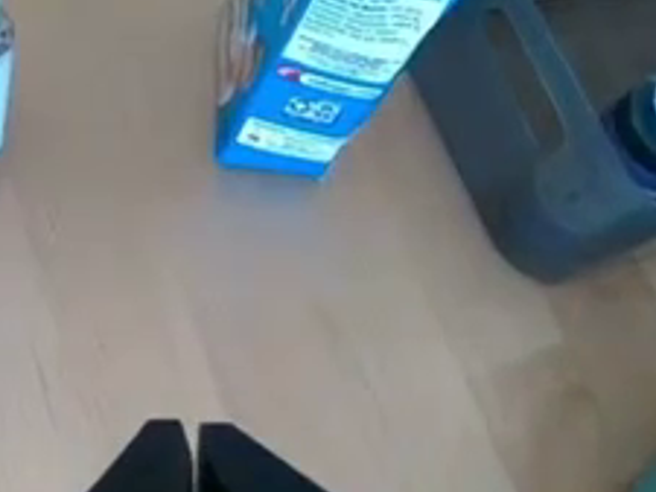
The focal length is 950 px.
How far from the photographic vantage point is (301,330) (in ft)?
1.155

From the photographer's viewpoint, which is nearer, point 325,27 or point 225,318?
point 325,27

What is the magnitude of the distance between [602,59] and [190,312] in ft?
0.740

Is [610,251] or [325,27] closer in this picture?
[325,27]

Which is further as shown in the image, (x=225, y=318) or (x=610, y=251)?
(x=610, y=251)

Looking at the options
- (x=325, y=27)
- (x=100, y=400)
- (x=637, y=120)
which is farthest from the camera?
(x=637, y=120)

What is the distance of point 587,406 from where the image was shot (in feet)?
1.261

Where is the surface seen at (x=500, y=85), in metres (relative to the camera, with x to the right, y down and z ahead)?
(0.059, -0.057, 0.368)

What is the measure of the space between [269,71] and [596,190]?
11.5 centimetres

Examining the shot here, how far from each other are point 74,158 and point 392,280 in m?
0.129

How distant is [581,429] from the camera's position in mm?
380

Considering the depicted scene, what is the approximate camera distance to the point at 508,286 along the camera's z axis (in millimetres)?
393

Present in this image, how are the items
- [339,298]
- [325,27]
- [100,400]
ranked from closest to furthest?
1. [325,27]
2. [100,400]
3. [339,298]

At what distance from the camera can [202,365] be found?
332 millimetres

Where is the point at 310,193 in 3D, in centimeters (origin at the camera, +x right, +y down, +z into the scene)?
(-0.9, -2.0, 37.6)

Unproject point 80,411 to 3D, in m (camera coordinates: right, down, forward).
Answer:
(-0.083, 0.056, 0.309)

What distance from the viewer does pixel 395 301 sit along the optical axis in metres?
0.372

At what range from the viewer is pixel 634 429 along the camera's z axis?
1.273 feet

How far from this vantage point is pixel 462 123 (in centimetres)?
39.2

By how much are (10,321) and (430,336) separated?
157 mm

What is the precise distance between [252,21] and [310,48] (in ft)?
0.149

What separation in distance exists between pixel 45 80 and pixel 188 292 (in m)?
0.100

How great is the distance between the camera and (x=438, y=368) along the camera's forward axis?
1.205ft
